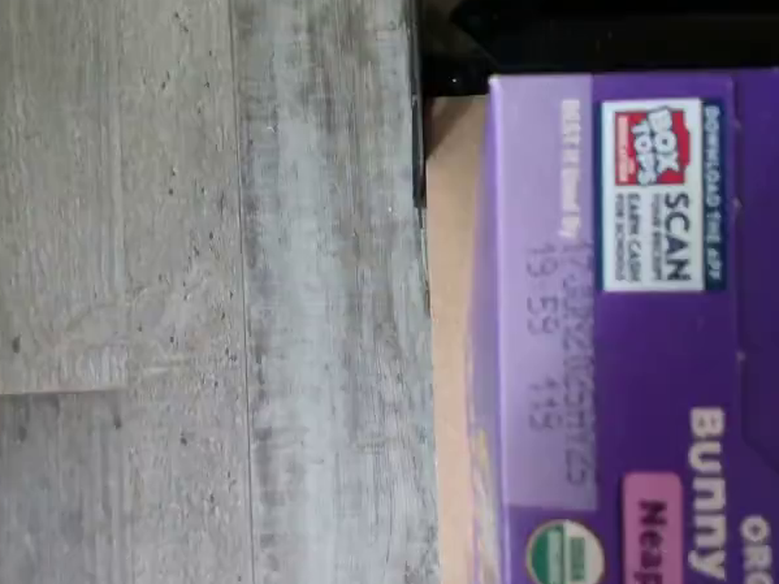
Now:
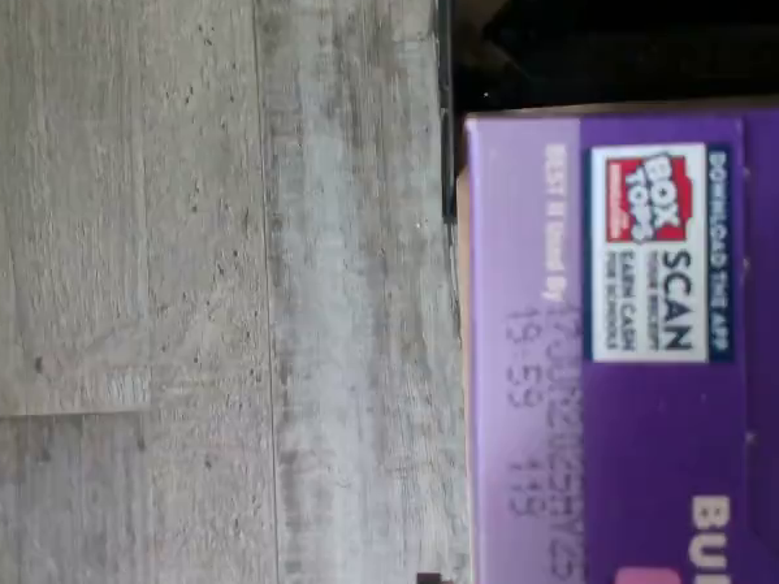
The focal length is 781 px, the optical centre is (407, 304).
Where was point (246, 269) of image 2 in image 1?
[221, 251]
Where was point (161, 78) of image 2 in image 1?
[138, 64]
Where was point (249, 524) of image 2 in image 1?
[224, 499]
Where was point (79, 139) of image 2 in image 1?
[57, 123]
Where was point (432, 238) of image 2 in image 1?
[403, 221]
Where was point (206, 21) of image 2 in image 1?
[183, 8]
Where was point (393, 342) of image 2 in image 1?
[365, 322]
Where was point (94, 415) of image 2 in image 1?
[71, 394]
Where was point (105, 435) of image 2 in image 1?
[82, 413]
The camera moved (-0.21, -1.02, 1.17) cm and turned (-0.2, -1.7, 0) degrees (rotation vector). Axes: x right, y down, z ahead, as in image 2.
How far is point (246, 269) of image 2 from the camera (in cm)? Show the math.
In image 1: (221, 251)
Lens distortion: small
Without the rotation = (221, 251) rotated by (0.2, 1.7, 0) degrees = (245, 249)
Parallax in y = 249 - 269 = -20 px
Pixels from centre = 249 - 304 = -55 px
Depth = (focal length × move down - pixels from centre × move ahead) / parallax = (781 × (-1.02) - (-55) × 1.17) / (-20) = (-796.62 - (-64.35)) / (-20) = -732.27 / (-20) = 36.6 cm
